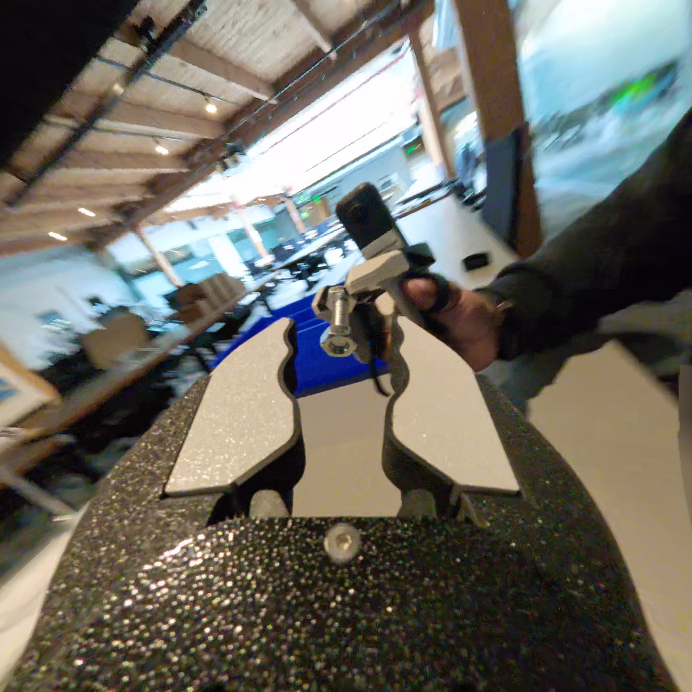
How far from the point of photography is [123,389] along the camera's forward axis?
63.29 inches

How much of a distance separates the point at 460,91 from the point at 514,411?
6.800 metres

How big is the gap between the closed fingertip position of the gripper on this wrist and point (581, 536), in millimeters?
110

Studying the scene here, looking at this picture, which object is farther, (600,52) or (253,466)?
(600,52)

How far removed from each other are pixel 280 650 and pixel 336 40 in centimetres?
649.4

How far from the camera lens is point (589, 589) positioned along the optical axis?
0.048m

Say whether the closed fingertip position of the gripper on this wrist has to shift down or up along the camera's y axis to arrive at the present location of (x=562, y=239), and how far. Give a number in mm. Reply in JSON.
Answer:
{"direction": "up", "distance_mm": 111}

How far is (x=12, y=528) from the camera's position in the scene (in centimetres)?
223.5

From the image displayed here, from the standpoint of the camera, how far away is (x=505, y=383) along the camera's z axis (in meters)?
0.305

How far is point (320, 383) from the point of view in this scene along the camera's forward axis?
0.478 metres

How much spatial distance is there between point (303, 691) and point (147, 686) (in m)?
0.020

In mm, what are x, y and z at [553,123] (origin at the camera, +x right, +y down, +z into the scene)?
(2558, -2749, 3580)

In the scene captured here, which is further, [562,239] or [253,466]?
[562,239]

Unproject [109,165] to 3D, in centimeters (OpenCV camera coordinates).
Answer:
(-364.0, -277.4, 447.4)

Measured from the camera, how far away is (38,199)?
4.349 meters

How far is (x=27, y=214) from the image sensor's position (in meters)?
4.763

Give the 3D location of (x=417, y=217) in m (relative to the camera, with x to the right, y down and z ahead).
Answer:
(0.520, -0.936, 2.109)

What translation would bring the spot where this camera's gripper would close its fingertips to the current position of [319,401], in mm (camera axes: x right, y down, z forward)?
(-40, 93, 289)

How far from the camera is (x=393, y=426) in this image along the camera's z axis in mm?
76

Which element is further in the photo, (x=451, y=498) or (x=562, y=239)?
(x=562, y=239)

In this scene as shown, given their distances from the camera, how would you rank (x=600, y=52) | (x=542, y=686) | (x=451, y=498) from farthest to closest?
(x=600, y=52), (x=451, y=498), (x=542, y=686)

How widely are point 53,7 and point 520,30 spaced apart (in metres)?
4.817

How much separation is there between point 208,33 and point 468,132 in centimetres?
397.1

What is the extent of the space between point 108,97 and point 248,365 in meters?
4.629

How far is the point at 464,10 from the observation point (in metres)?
1.130

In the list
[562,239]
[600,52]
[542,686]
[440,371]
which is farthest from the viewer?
[600,52]

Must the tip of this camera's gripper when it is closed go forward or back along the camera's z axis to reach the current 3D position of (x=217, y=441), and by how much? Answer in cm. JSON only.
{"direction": "back", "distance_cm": 7.3}
